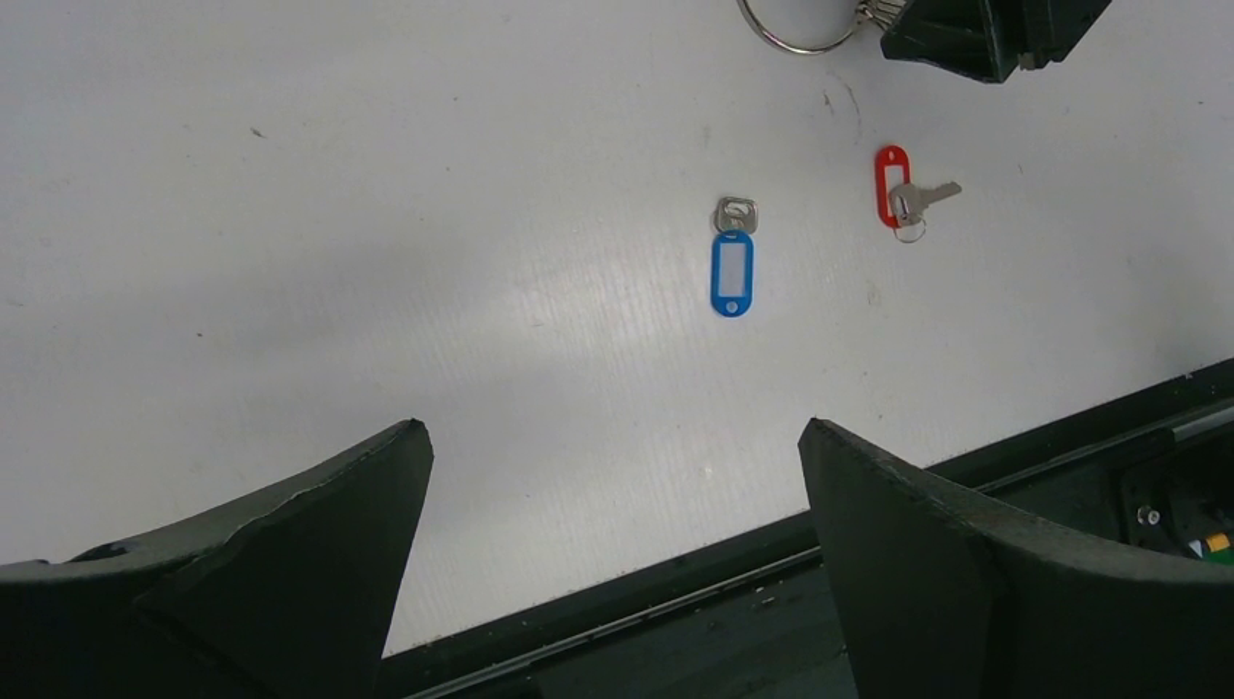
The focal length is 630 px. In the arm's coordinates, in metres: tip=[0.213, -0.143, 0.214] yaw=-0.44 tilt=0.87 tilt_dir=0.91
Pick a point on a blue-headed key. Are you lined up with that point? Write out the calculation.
Blue-headed key: at (732, 271)
Where the gripper would land if lowered vertically: (534, 378)
Gap right in the image ≈ 0.111 m
Gap up in the image ≈ 0.059 m
Image right, in the arm's axes = (cos(yaw), sin(yaw)) = (cos(-0.44), sin(-0.44)) = (0.905, -0.426)
Image up, in the arm's axes = (-sin(yaw), cos(yaw)) = (0.426, 0.905)
Move = gap right × image right + gap up × image up = 0.111 × (0.905, -0.426) + 0.059 × (0.426, 0.905) = (0.126, 0.006) m
Target = tip + move = (0.213, -0.143) + (0.126, 0.006) = (0.339, -0.137) m
Length of the move = √(0.126² + 0.006²) = 0.126 m
Lined up (within 0.02 m)? 0.126 ≥ 0.02, so no
